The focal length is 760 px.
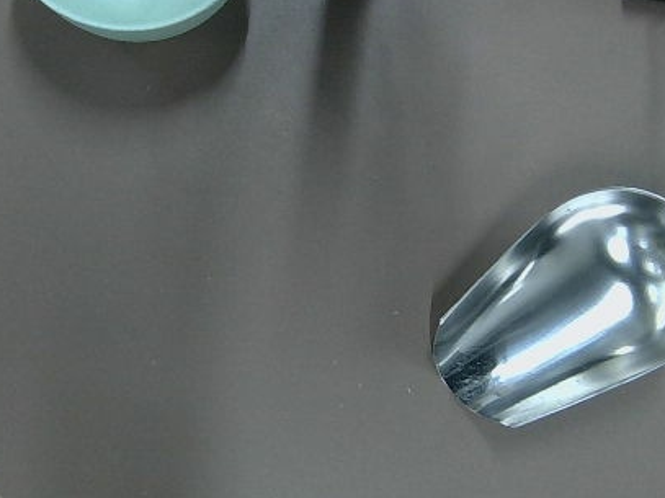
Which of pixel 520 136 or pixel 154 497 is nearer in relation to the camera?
pixel 154 497

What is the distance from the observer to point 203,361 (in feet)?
1.341

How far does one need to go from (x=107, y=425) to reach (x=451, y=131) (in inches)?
9.97

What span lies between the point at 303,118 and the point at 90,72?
0.407ft

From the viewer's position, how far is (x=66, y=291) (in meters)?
0.407

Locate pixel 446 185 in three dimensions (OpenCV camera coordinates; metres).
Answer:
(0.065, -0.036, 0.436)

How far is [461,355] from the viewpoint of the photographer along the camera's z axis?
0.409m

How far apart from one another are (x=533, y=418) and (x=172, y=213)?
8.76 inches

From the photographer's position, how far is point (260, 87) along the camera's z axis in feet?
1.423

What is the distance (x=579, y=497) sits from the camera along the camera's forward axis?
1.372 feet

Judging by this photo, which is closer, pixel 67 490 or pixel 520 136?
pixel 67 490

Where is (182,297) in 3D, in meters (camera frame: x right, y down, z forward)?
(-0.083, 0.027, 0.412)

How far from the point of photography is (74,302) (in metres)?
0.406

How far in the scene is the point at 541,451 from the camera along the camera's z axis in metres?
0.420

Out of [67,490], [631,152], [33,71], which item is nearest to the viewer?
[67,490]

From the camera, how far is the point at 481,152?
44.1 cm

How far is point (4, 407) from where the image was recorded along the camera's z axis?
1.296ft

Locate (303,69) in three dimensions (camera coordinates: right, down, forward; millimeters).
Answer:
(-17, -104, 437)

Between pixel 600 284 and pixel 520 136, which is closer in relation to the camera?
pixel 600 284

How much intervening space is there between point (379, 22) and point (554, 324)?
0.653 ft

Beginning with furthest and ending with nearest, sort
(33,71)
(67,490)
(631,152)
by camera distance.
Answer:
(631,152) > (33,71) > (67,490)

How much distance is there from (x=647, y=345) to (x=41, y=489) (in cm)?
32.8

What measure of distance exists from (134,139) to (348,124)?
122 millimetres
